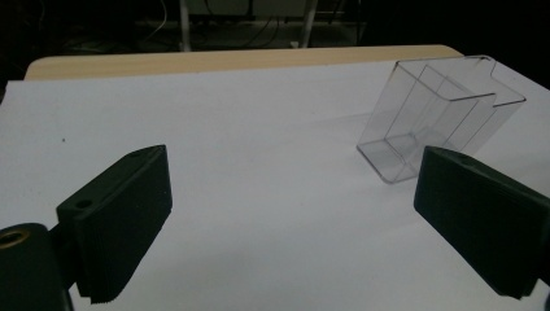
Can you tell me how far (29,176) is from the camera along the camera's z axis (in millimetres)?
230

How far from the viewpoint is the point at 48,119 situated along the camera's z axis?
0.910 feet

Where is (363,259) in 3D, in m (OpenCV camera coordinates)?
(0.070, 0.082, 0.222)

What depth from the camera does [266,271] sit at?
205 millimetres

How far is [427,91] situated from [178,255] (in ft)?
0.744

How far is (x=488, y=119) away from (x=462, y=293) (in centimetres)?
15.8

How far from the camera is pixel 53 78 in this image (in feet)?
1.169

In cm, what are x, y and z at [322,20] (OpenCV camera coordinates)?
(38.5, -110.9, 228.9)

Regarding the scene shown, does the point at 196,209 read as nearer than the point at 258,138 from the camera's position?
Yes

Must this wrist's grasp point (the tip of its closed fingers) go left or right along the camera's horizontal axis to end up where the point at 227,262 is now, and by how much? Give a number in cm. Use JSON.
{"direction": "left", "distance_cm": 4.5}

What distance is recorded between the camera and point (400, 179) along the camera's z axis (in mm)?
286

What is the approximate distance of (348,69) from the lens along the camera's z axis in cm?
44.6

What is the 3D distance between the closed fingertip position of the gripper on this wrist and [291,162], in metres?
0.175

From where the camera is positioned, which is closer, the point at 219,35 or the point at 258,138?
the point at 258,138

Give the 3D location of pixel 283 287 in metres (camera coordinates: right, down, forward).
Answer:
(0.006, 0.093, 0.199)

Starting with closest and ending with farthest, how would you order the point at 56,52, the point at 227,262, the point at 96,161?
the point at 227,262, the point at 96,161, the point at 56,52

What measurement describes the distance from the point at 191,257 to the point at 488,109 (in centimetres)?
27.7

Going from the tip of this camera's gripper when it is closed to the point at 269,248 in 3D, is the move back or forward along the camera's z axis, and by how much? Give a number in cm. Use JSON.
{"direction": "forward", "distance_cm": 10.7}

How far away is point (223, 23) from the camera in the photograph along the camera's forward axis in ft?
6.746

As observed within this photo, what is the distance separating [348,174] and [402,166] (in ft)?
0.169

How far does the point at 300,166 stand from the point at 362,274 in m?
0.114

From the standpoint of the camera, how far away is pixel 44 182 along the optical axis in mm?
229

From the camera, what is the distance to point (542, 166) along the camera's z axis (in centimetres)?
34.2

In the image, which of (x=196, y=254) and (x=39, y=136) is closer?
(x=196, y=254)

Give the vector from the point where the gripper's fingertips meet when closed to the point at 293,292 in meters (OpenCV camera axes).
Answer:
(0.003, 0.094, 0.086)

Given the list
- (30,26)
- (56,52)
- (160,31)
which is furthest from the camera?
(160,31)

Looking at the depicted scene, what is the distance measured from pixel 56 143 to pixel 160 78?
0.142 m
